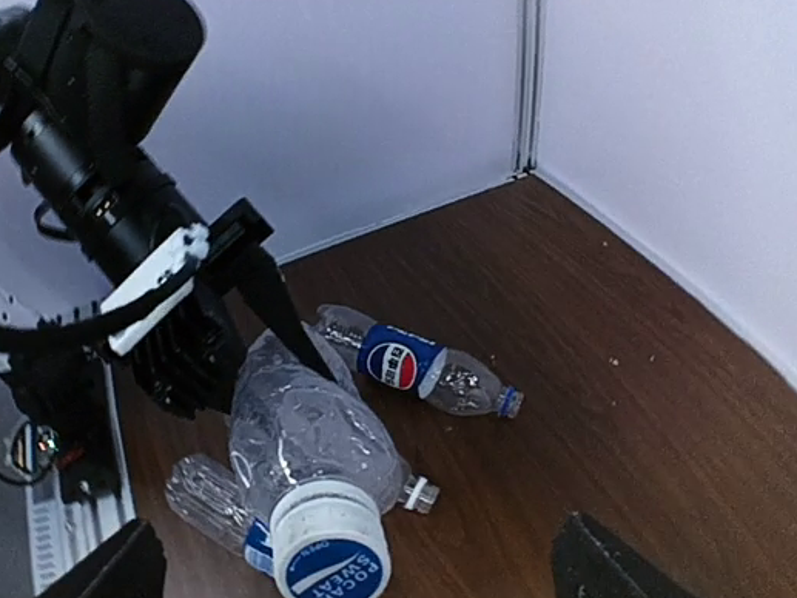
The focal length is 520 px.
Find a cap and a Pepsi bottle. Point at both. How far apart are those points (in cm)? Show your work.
Cap: at (332, 557), depth ~ 11.6 cm
Pepsi bottle: at (400, 359), depth ~ 50.4 cm
Offset across the image ~ 5.4 cm
Depth offset = 50.4 - 11.6 = 38.8 cm
Distance = sqrt(offset across the image**2 + depth offset**2) = sqrt(5.4**2 + 38.8**2) = 39.2 cm
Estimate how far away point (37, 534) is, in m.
0.429
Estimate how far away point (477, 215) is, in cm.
75.4
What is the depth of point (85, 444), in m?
0.498
